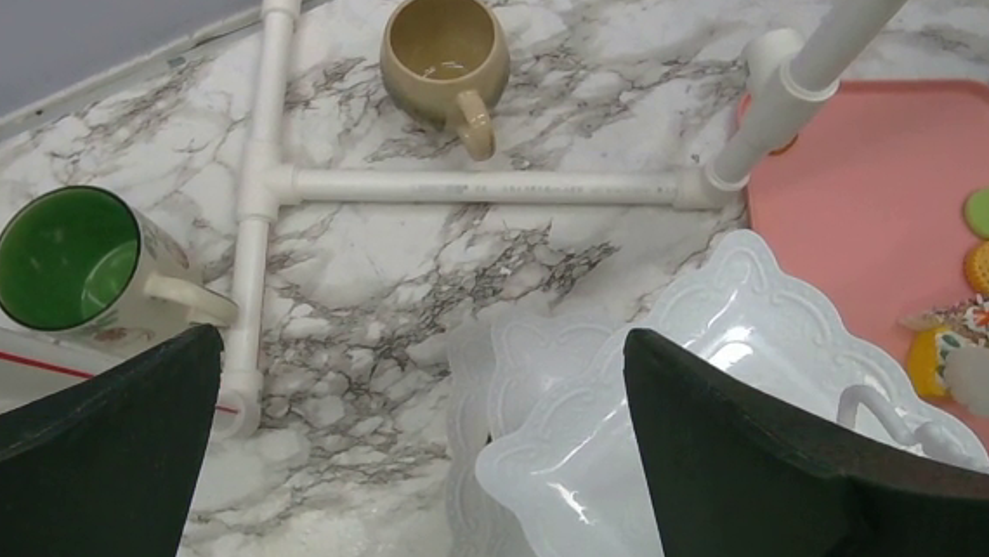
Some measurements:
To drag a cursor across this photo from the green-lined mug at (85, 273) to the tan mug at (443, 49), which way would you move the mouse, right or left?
Right
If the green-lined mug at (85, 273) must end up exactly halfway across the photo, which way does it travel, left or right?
Right
